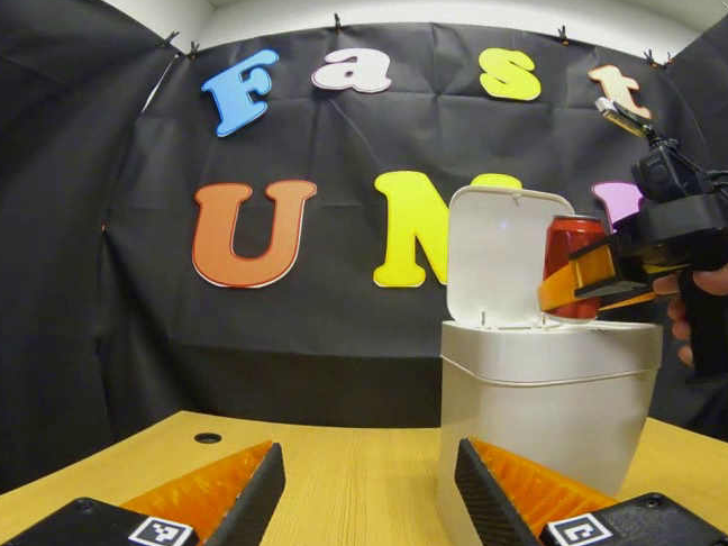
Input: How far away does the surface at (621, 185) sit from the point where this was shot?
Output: around 73.3 centimetres
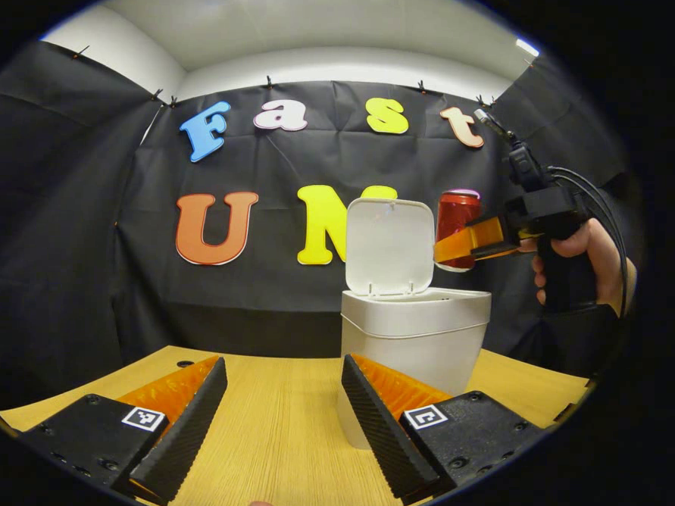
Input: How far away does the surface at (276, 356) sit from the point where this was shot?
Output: around 68.6 centimetres
